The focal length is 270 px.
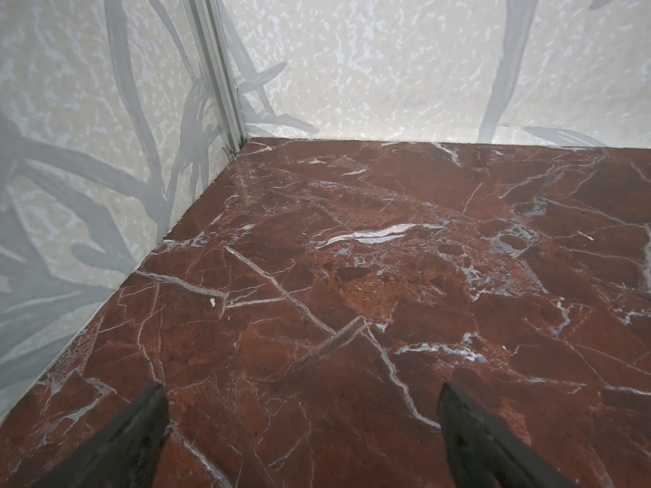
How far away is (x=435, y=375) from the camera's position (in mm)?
181

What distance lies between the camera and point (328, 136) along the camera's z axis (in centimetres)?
45.6

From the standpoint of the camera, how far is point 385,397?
17.3 centimetres

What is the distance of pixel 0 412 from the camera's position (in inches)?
8.28

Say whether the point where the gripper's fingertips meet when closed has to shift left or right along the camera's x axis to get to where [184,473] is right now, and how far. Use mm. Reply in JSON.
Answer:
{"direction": "left", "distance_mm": 70}

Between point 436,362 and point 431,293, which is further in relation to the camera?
point 431,293

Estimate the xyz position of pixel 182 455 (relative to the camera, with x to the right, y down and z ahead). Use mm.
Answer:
(-84, 115, 153)

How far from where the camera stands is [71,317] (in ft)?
0.846

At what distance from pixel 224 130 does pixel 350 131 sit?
21.3cm

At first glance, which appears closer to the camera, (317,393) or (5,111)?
(317,393)

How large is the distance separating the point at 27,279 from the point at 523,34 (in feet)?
1.846

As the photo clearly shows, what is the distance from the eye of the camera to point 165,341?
202 millimetres

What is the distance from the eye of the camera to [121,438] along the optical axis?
0.224 feet

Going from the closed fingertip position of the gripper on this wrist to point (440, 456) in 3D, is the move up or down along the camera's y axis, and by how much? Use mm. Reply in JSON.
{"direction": "down", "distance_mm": 56}

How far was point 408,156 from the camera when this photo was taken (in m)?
0.366

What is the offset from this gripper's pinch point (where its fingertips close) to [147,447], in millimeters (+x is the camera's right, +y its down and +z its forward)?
(-46, 8, -14)

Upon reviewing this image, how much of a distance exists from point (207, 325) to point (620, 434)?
0.840ft

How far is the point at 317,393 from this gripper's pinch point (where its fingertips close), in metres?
0.090

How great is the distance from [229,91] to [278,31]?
0.111 metres

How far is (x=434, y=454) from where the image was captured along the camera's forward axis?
6.04 inches

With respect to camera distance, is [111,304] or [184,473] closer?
[184,473]

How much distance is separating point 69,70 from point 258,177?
204 mm

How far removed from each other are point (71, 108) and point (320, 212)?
0.258m

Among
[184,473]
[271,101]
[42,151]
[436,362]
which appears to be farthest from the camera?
[271,101]

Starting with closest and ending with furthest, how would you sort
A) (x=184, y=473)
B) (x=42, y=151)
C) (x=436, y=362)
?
(x=184, y=473), (x=436, y=362), (x=42, y=151)

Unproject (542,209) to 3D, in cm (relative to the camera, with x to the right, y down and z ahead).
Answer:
(20.7, -3.2, 28.3)

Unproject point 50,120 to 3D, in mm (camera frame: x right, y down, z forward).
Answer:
(-247, -104, 225)
